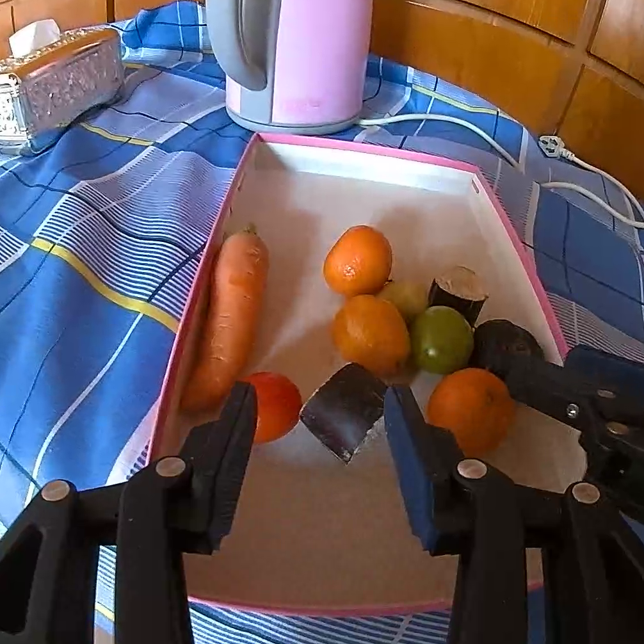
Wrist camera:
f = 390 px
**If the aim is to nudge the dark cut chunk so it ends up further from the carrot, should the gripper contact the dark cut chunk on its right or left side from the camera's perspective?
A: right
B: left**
B: left

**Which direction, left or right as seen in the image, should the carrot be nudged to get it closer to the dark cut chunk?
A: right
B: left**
A: right

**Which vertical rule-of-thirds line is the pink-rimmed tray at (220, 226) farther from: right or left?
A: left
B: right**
B: right

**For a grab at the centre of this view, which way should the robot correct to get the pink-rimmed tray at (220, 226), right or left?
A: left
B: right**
A: left

